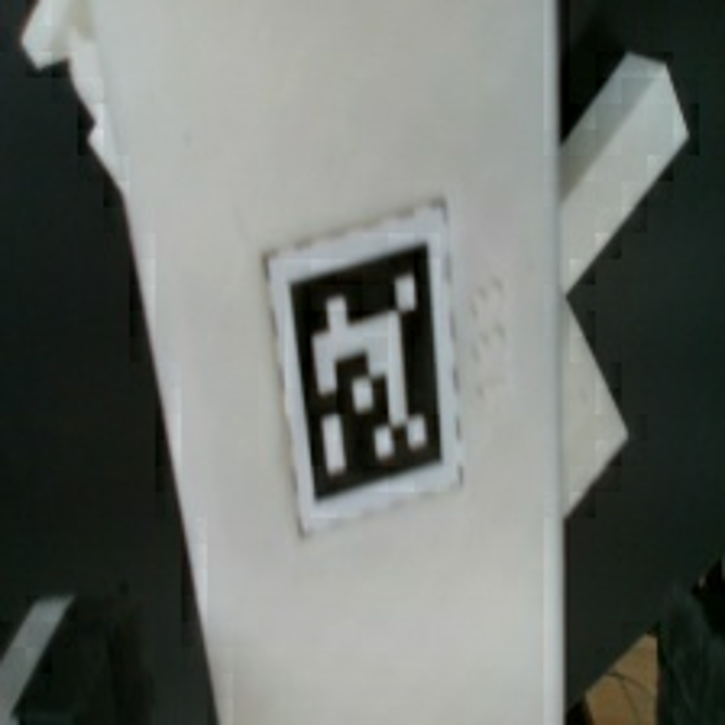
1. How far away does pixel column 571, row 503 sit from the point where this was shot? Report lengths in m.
I'd estimate 0.115 m.
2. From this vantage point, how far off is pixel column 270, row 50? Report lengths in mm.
About 65 mm.
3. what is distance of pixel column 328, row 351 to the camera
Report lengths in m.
Depth: 0.072 m.
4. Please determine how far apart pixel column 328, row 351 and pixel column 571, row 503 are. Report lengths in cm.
Approximately 7.0 cm.
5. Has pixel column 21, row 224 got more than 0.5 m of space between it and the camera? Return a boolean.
False
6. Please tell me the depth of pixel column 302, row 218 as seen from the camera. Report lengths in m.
It's 0.069 m away.
